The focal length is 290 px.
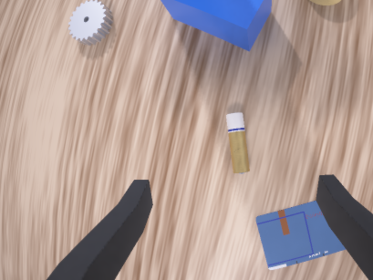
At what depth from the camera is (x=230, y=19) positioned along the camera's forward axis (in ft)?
0.66

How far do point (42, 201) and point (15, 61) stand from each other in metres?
0.17

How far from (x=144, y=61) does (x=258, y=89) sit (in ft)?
0.37

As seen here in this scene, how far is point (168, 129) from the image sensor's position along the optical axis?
0.26 metres

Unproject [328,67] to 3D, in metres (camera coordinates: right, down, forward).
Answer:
(0.125, -0.065, 0.230)

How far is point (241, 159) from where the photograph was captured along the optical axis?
23.3cm

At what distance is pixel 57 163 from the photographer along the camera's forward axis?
295 mm

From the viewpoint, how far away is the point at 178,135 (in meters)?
0.26

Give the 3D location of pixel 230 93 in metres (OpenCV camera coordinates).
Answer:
(0.039, -0.041, 0.251)

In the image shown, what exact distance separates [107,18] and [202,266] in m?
0.26

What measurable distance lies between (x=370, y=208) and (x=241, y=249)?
12.3 centimetres

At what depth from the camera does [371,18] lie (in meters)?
0.22

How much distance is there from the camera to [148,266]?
267 millimetres

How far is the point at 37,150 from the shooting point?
0.30m

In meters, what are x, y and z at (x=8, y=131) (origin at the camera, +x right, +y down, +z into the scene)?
(-0.224, -0.009, 0.317)

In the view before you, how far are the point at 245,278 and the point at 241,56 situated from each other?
0.20 m

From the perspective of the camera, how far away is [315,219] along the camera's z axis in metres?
0.23
